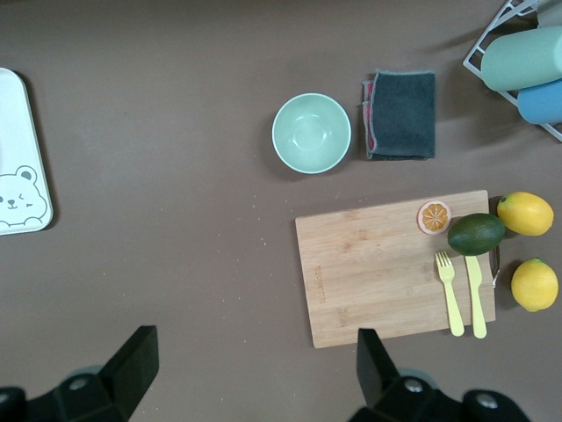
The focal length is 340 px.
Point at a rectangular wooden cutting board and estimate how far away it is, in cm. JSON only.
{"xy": [367, 258], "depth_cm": 58.5}
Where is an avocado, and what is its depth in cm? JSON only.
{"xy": [475, 233], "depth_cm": 52.7}
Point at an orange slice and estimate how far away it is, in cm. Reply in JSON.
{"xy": [434, 214], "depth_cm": 57.2}
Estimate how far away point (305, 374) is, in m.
0.63
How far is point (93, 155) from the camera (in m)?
0.57
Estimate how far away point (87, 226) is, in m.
0.58
